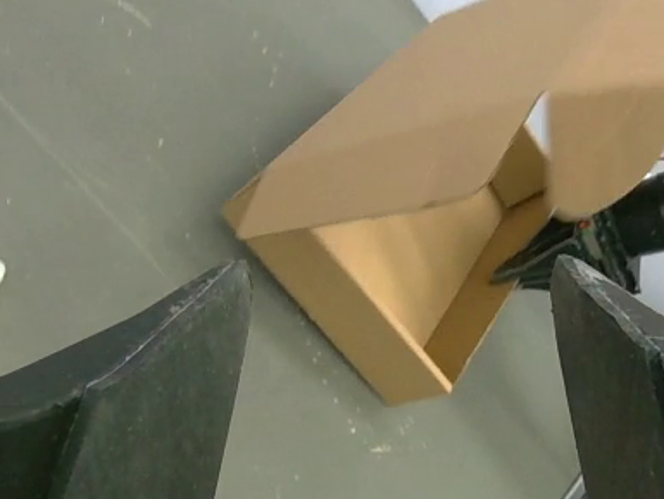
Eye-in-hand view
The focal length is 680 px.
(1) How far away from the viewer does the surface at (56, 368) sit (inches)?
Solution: The depth is 3.6 in.
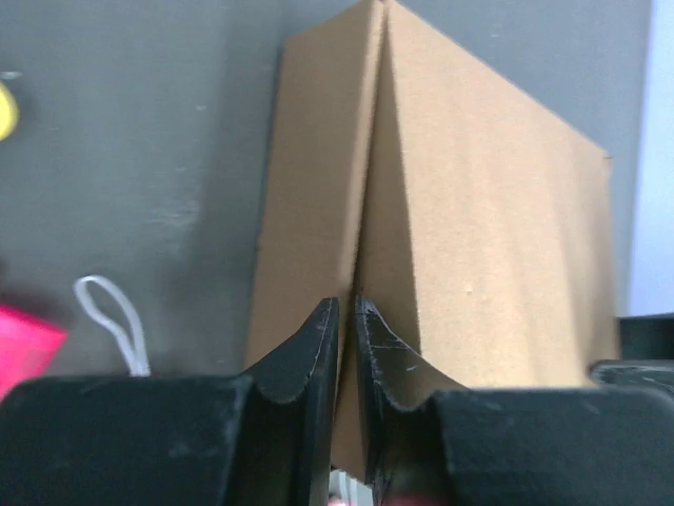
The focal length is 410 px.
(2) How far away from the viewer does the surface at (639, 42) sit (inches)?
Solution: The depth is 20.7 in.
